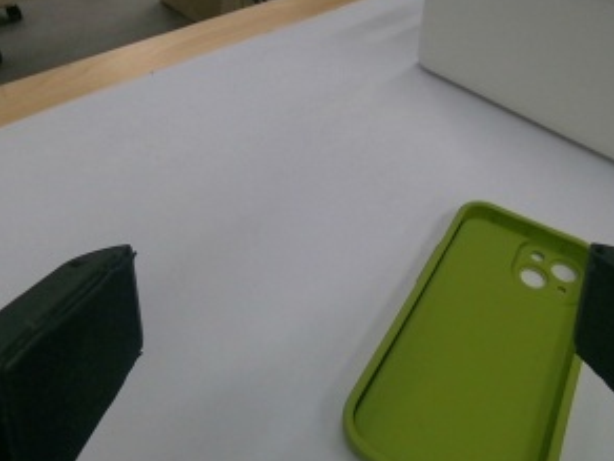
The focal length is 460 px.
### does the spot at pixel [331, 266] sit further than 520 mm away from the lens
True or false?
False

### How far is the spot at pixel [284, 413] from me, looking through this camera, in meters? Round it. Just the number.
0.18

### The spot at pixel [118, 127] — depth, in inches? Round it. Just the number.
12

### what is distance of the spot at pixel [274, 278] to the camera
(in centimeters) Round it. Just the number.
23

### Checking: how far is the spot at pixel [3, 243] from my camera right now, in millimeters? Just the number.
239

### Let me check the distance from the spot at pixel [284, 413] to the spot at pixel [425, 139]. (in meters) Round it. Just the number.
0.20

